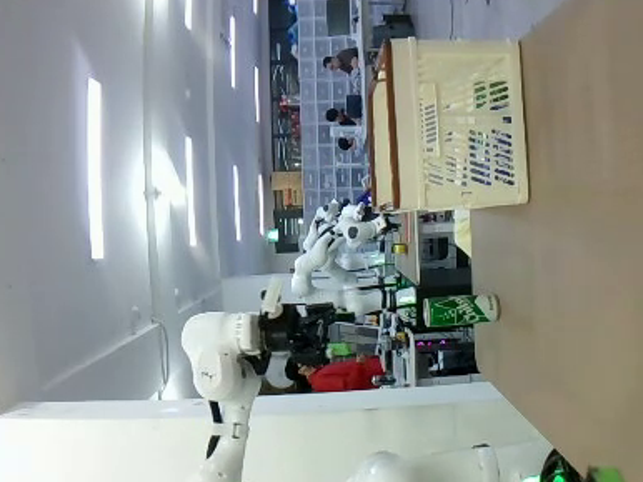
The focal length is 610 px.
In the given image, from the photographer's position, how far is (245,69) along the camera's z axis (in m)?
5.758

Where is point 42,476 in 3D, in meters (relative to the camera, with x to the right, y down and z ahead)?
(-0.829, 0.661, 1.555)

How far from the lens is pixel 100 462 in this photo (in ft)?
5.049

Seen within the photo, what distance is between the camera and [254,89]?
18.848ft

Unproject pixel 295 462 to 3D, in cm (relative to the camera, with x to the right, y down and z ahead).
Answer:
(-7.2, 56.5, 148.6)

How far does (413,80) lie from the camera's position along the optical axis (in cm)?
81.9

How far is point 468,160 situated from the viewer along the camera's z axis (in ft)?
2.686

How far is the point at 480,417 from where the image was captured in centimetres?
147.7

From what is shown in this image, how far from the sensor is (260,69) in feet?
18.868

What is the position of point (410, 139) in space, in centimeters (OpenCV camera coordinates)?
(12.0, -14.1, 82.1)

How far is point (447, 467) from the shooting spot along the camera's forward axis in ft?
3.379

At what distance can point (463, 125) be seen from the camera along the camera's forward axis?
81.7 centimetres
